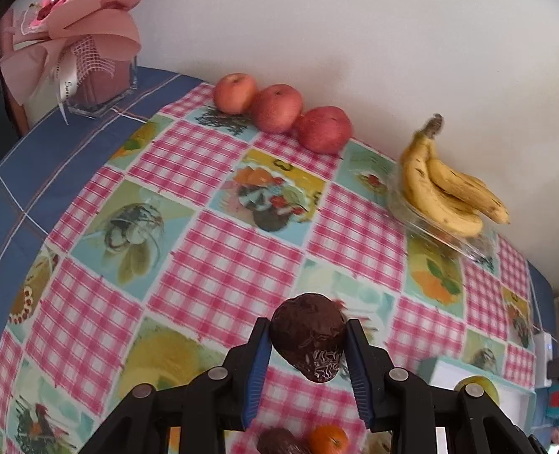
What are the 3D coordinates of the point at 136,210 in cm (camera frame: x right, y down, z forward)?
(-16.0, -2.2, 25.6)

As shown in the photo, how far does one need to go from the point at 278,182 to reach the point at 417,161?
17.0cm

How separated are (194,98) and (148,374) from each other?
404mm

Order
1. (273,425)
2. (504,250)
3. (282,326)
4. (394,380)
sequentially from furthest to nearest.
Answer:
(504,250), (273,425), (282,326), (394,380)

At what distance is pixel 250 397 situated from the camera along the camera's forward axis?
0.064 metres

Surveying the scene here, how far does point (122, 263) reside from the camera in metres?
0.224

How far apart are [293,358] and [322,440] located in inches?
5.30

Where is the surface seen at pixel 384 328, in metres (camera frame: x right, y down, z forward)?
(0.111, 0.107, 0.243)

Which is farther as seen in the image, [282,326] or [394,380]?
[282,326]

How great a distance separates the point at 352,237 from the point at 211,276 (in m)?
0.163

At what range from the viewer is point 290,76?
373 millimetres

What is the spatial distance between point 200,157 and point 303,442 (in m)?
0.330

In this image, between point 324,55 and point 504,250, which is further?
point 504,250

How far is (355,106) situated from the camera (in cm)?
37.0

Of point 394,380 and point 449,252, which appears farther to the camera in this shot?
point 449,252

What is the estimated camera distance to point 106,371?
167mm

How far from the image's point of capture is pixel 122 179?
0.894 feet

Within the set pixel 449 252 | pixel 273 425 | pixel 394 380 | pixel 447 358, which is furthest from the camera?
pixel 449 252

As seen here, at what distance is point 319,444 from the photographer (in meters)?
0.153

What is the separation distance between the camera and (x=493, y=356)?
0.241 m

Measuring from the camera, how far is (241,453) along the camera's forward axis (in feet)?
0.511

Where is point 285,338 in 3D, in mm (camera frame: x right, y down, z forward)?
(2, 45, 97)

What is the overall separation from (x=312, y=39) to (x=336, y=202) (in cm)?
25.8
